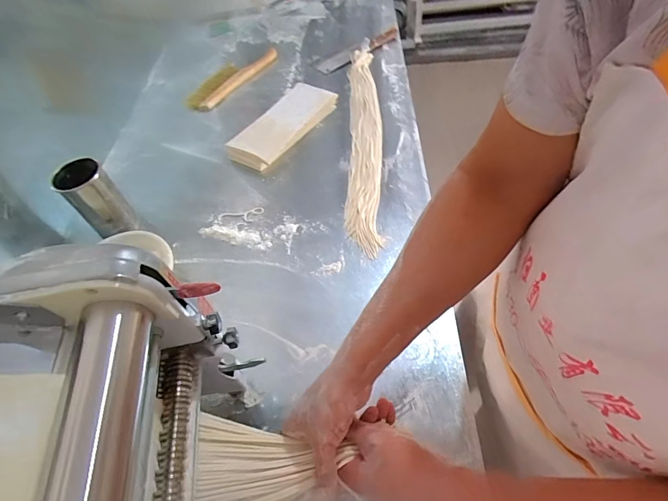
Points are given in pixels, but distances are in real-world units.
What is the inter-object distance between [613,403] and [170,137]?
1092 millimetres

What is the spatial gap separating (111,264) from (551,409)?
1.463 ft

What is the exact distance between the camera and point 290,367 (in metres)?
0.626

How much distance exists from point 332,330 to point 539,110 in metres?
0.477

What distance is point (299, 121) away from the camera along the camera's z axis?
0.976 meters

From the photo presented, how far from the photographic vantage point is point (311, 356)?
25.13 inches

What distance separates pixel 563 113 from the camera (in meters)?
0.271

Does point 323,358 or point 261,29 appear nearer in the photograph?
point 323,358

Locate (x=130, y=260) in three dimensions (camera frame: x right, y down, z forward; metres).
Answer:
(-0.173, 0.008, 0.326)

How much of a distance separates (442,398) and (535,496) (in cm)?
25.5

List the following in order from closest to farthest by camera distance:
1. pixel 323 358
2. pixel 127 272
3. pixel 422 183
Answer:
pixel 127 272 < pixel 323 358 < pixel 422 183

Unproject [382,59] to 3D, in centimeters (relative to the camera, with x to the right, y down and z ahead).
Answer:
(15.4, -61.3, 123.0)

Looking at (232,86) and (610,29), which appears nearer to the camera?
(610,29)

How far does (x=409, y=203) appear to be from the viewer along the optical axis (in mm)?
834

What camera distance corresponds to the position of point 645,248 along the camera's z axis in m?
0.198

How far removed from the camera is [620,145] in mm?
225

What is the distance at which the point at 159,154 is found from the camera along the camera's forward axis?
99.5 centimetres

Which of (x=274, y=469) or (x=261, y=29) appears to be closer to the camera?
(x=274, y=469)

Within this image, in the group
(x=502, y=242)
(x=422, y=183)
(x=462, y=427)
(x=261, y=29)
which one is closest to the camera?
(x=502, y=242)

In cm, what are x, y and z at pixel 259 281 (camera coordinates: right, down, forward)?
(-14.3, 5.9, 73.7)

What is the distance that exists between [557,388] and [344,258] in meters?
0.456

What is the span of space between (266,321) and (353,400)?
0.314 metres

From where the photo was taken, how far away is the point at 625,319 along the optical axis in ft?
0.754
